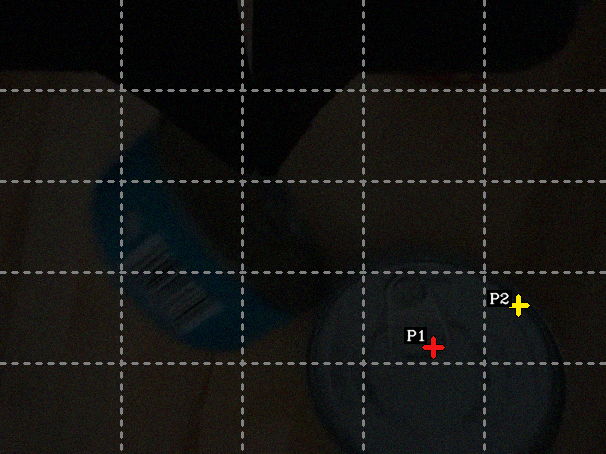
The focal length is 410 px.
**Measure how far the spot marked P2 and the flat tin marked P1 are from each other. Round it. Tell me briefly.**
It comes to 3 cm.

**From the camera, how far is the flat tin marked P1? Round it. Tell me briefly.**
I'd estimate 14 cm.

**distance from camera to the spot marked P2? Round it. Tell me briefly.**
About 13 cm.

